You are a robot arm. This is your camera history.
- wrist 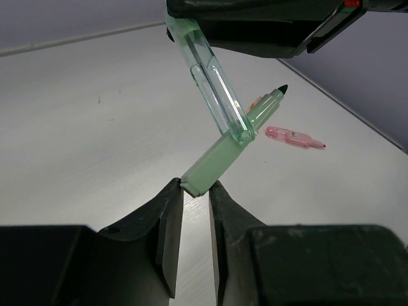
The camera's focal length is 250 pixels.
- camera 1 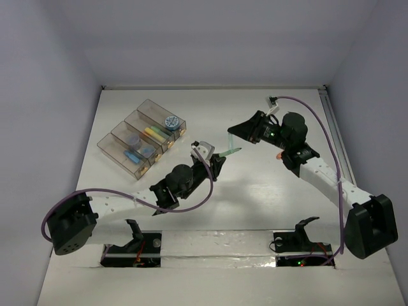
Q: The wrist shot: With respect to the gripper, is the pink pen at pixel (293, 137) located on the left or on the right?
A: right
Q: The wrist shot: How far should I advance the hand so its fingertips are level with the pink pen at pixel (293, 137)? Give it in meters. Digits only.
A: 0.237
